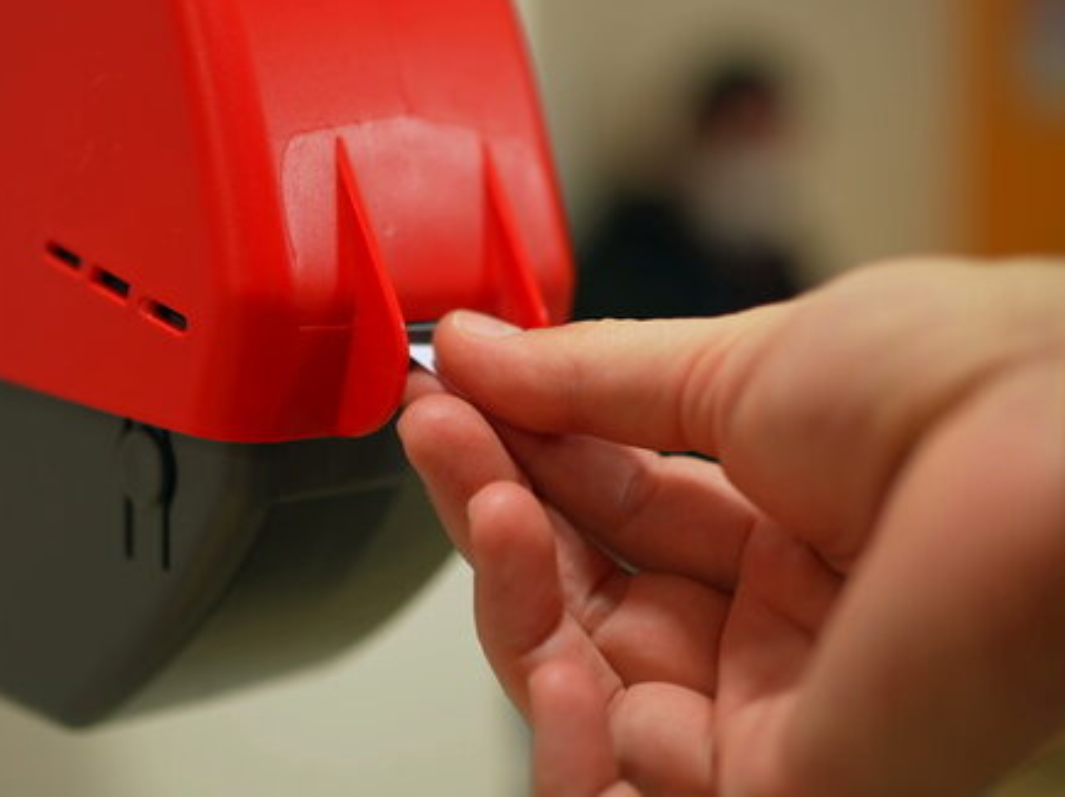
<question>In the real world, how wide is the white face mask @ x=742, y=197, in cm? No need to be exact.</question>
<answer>approximately 14cm</answer>
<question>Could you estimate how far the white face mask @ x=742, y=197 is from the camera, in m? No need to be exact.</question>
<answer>approximately 2.72m</answer>
